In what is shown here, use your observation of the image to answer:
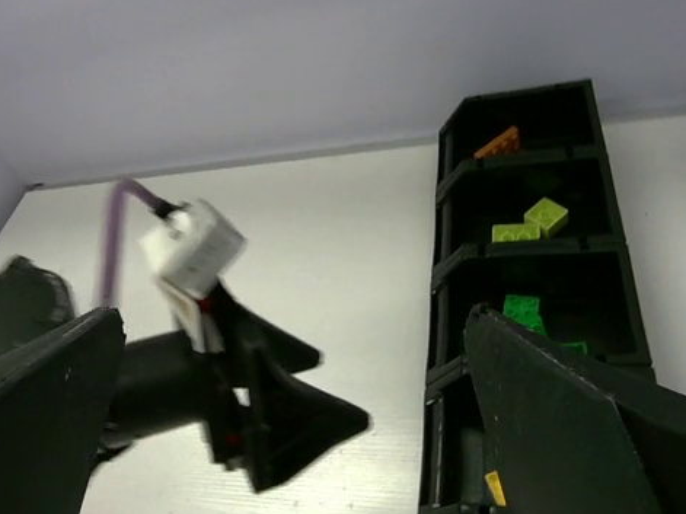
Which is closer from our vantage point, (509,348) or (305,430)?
(509,348)

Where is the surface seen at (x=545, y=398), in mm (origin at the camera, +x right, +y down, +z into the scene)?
(35, 25, 105)

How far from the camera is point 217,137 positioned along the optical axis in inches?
34.33

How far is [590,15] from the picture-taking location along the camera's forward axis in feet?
2.132

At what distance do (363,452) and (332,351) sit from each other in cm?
11.6

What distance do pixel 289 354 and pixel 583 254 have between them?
0.283 metres

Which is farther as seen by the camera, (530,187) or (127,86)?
(127,86)

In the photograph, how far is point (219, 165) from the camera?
893 mm

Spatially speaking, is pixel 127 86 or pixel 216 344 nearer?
pixel 216 344

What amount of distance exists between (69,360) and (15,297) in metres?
0.172

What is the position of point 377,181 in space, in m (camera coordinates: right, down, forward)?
(0.045, -0.101, 0.769)

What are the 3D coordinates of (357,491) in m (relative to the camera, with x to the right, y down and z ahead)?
(0.012, 0.210, 0.522)

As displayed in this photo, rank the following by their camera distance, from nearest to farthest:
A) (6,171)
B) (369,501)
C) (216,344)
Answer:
(216,344), (369,501), (6,171)

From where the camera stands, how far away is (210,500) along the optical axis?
551 mm

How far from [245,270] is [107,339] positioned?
23.63 inches

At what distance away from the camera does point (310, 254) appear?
2.358 feet

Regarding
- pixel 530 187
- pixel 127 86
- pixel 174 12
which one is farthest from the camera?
pixel 127 86

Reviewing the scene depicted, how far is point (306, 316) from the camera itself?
659 millimetres

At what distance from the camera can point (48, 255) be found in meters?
0.863

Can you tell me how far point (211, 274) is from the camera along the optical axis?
289 mm

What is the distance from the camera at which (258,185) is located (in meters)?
0.831

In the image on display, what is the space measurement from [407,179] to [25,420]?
68.7 cm

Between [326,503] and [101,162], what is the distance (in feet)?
2.314
